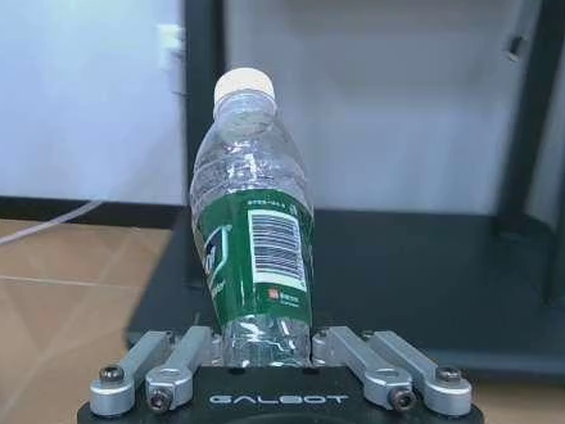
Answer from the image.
Operator: Which sits further from the lens, pixel column 76, row 244 or pixel column 486, row 247?
Robot: pixel column 76, row 244
Operator: Which one is farther, camera-wise: pixel column 14, row 305 or pixel column 479, row 162?
Robot: pixel column 479, row 162
Operator: What's the distance from my viewpoint to pixel column 81, row 71? Roughly is fine.
Robot: about 976 mm
Operator: What's the camera's distance to pixel column 401, row 165? Roughly is fine.
Robot: about 1002 mm
Operator: From this vantage point, how far off is pixel column 32, row 54? Roughly is fine.
Robot: about 967 mm
